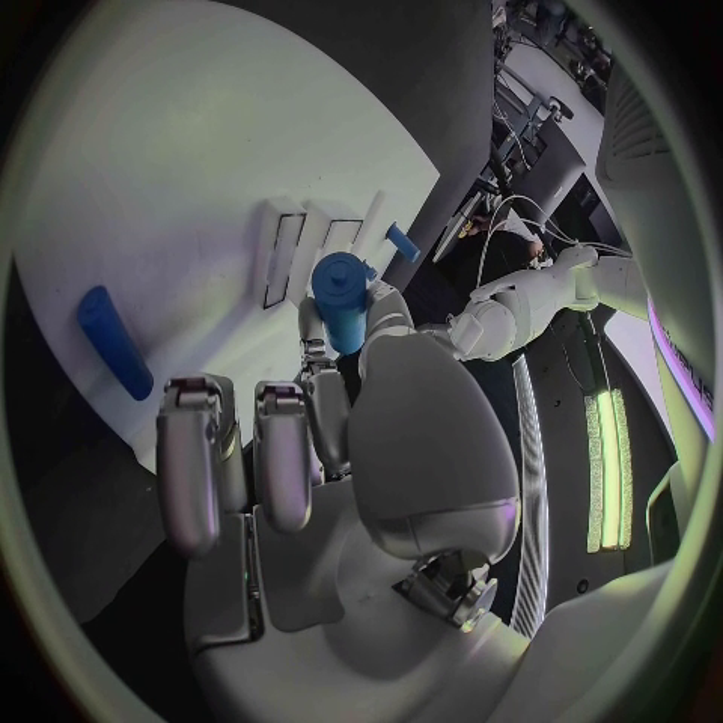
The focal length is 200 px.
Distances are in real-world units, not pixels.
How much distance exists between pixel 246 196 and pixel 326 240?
0.05 meters

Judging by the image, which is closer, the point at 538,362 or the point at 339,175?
the point at 339,175

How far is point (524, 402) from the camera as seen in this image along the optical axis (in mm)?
2122

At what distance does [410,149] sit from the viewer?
144 millimetres

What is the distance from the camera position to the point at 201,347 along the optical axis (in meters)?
0.11

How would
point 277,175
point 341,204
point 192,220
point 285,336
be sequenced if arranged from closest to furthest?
point 192,220 < point 277,175 < point 341,204 < point 285,336

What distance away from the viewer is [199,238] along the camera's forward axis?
67 mm

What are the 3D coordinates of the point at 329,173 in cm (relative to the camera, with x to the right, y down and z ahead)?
(-1.7, -9.2, 10.3)

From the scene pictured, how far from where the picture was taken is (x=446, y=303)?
211.0 cm

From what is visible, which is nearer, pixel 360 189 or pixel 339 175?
pixel 339 175

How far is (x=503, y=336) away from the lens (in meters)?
0.28

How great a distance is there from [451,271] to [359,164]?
8.694ft

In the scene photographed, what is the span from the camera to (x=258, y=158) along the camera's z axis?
65 millimetres

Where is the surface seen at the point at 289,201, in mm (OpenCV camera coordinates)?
(-36, -70, 94)

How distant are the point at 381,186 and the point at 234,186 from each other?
0.13m

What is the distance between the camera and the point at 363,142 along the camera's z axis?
4.05 inches

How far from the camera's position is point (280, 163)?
0.07 m

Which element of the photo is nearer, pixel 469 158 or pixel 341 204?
pixel 341 204

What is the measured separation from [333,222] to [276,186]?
38mm

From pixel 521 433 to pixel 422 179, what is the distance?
277.0 cm

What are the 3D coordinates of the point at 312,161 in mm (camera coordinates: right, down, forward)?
(-24, -87, 88)

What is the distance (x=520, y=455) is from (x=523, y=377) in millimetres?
1045

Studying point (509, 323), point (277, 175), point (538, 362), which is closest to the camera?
point (277, 175)
